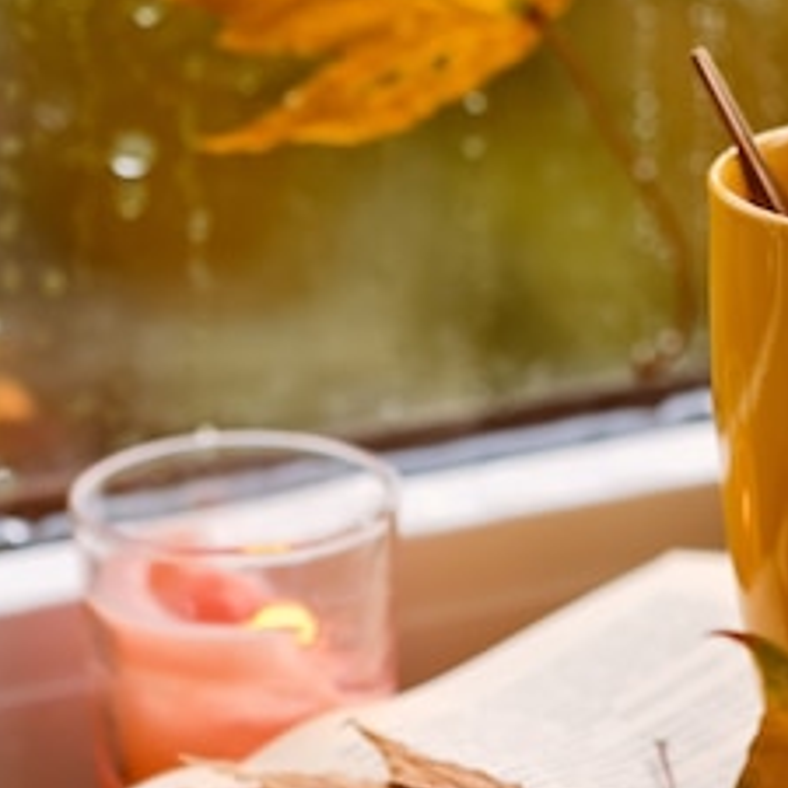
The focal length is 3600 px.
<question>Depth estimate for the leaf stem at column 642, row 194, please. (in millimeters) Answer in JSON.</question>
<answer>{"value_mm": 730}</answer>
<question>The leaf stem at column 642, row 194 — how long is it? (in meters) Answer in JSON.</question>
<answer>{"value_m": 0.073}</answer>
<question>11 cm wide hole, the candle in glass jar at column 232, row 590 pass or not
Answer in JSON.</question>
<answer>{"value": true}</answer>
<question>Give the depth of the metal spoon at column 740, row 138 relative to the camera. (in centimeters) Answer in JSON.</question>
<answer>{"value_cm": 55.9}</answer>
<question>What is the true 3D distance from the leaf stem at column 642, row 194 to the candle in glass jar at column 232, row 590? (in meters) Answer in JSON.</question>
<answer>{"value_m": 0.151}</answer>
